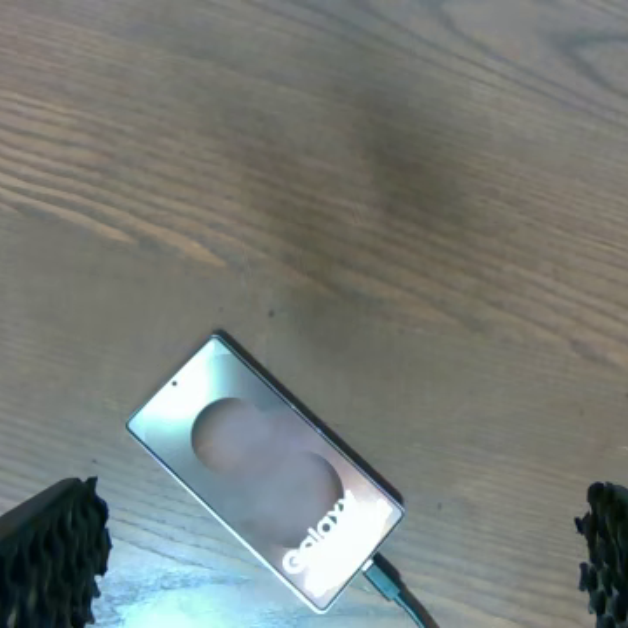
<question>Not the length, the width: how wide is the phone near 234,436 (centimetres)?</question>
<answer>Around 8.2 cm across.</answer>
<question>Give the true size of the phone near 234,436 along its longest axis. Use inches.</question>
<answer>It measures roughly 6.4 in.</answer>
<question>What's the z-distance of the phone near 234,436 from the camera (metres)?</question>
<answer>Estimated at 0.347 m.</answer>
